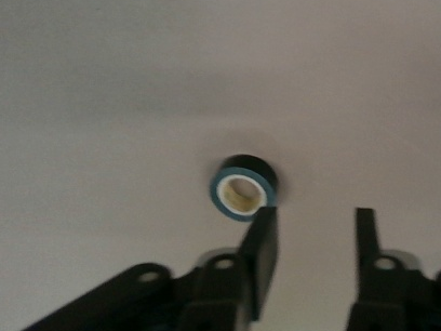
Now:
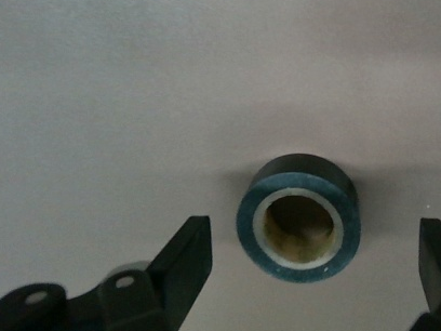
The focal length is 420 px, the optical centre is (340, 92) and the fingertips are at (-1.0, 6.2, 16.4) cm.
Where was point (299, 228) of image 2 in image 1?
[244, 192]
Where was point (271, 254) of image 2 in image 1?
[228, 207]
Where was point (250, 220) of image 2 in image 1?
[216, 190]
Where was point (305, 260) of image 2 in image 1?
[246, 210]
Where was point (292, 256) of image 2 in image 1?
[240, 208]
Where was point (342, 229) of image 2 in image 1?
[264, 196]
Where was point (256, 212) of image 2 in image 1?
[219, 186]
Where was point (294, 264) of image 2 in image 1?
[241, 212]
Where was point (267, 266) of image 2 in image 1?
[226, 213]
